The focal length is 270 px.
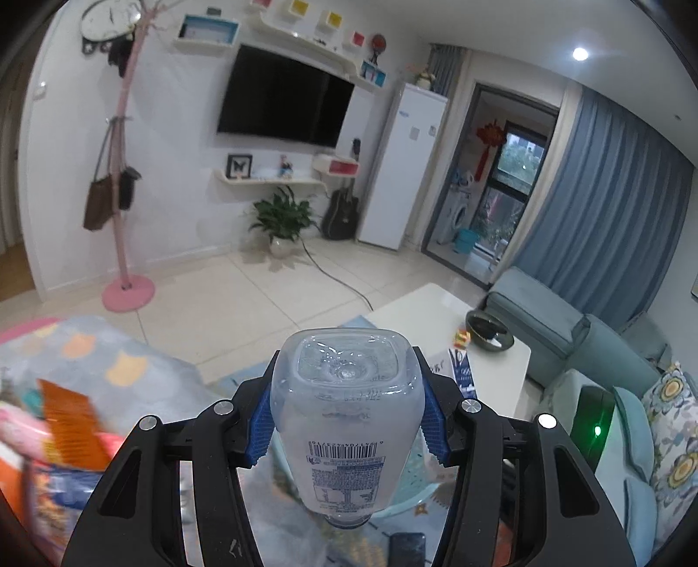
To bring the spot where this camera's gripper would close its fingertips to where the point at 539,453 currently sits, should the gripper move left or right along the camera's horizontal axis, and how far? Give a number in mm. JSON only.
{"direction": "right", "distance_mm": 55}

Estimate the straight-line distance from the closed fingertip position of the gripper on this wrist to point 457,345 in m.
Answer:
0.996

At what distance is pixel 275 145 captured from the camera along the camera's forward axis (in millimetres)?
1728

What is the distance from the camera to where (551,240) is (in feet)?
6.529

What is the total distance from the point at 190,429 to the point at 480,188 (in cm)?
449.2

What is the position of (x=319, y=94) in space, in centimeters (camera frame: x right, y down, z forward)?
(-22.3, -148.8, 164.7)

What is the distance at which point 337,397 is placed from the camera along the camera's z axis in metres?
0.082

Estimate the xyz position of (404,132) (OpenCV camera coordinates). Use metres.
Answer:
(0.512, -1.463, 2.161)

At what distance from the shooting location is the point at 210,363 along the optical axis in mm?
1081

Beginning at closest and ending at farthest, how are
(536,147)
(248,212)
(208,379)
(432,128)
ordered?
(208,379), (248,212), (432,128), (536,147)

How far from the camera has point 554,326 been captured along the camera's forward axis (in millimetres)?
1358

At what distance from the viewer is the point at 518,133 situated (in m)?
2.980

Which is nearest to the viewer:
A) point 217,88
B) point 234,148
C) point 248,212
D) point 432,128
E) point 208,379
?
point 208,379

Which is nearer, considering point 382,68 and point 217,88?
point 217,88

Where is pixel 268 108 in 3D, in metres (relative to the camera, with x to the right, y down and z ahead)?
(-0.541, -1.219, 1.450)

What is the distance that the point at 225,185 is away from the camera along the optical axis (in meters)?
1.616

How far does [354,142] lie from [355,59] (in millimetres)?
836

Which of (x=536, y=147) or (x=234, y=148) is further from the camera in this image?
(x=536, y=147)

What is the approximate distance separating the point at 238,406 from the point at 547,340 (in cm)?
181.8

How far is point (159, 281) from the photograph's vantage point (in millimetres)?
1409

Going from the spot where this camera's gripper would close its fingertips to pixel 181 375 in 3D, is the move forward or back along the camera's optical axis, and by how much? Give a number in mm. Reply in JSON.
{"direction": "forward", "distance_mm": 123}

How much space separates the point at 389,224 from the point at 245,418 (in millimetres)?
2703

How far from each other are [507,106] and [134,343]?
4.172 metres

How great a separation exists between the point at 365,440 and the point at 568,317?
223.5 cm

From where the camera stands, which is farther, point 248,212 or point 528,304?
point 248,212

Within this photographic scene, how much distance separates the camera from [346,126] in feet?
6.837

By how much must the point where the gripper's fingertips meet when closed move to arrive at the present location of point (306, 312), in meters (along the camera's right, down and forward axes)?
(-0.258, 0.102, 1.472)
